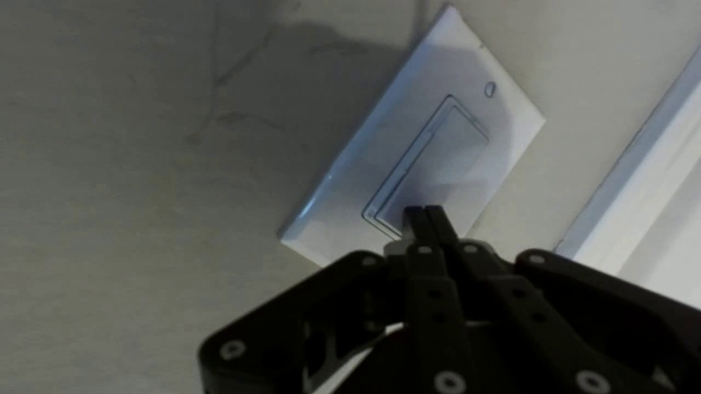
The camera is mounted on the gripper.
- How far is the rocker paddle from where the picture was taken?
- 187 mm
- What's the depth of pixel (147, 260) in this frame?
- 157 mm
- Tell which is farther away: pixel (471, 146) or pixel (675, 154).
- Pixel (675, 154)
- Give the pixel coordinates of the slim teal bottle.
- There isn't a slim teal bottle in this view.
